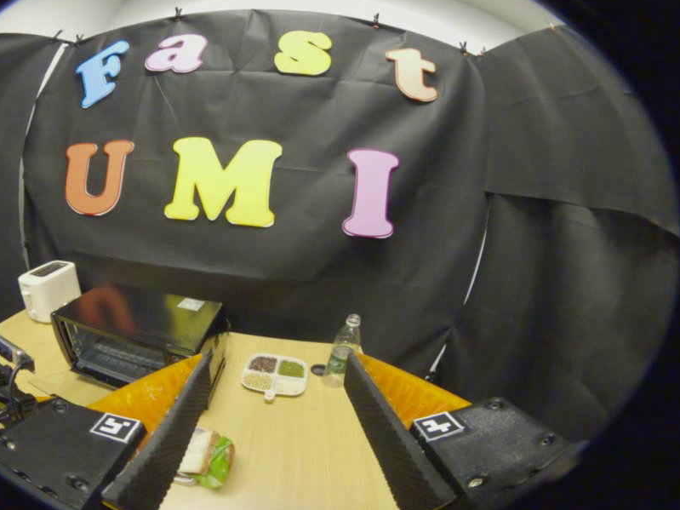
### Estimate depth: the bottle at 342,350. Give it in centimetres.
Somewhere near 56.4 centimetres.

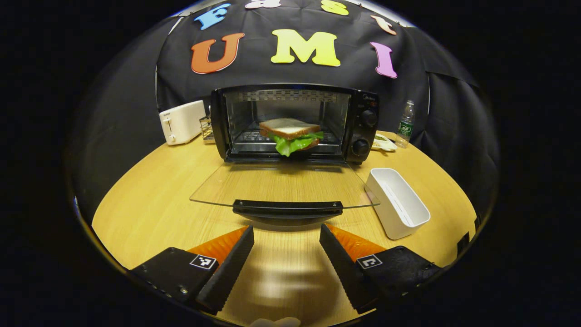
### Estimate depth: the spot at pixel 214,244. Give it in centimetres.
Somewhere near 9.2 centimetres.

